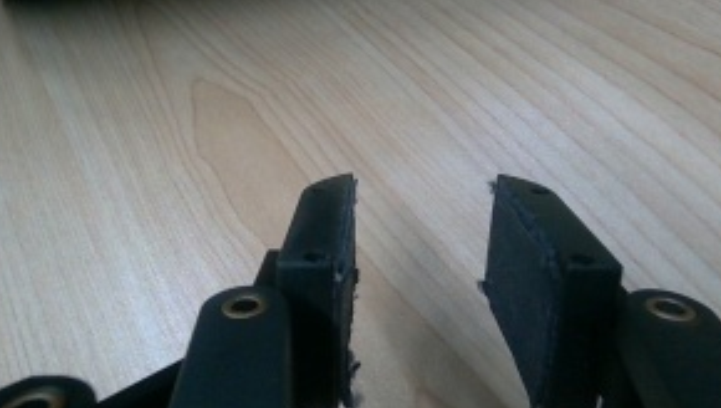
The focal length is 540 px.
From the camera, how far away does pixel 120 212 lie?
0.169m

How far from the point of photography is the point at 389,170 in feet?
0.525

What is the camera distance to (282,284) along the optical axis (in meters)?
0.075

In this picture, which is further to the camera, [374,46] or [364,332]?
[374,46]

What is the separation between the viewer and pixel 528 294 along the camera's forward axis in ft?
0.272

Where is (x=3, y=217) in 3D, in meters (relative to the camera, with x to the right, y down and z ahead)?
(-0.115, 0.004, 0.176)

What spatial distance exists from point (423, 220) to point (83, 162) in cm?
11.7

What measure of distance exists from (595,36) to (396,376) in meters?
0.125

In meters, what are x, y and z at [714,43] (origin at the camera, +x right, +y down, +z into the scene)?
(0.109, -0.049, 0.163)

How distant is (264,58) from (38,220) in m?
0.091

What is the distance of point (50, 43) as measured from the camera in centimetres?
22.0

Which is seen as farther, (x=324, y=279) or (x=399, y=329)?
(x=399, y=329)

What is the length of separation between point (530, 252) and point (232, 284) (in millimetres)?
93

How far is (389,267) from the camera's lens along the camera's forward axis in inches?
5.68

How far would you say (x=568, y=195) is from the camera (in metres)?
0.146

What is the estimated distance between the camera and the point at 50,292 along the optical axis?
15.8 cm

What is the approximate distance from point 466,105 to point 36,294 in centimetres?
14.0

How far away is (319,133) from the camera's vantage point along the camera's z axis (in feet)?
0.564

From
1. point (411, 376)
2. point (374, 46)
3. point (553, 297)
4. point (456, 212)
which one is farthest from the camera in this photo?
point (374, 46)

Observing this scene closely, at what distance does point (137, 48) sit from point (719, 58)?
20.1 centimetres

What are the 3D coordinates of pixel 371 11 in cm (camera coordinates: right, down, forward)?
(0.4, -7.1, 19.7)

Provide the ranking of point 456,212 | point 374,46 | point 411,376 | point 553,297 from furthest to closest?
1. point 374,46
2. point 456,212
3. point 411,376
4. point 553,297

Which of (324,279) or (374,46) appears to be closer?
(324,279)
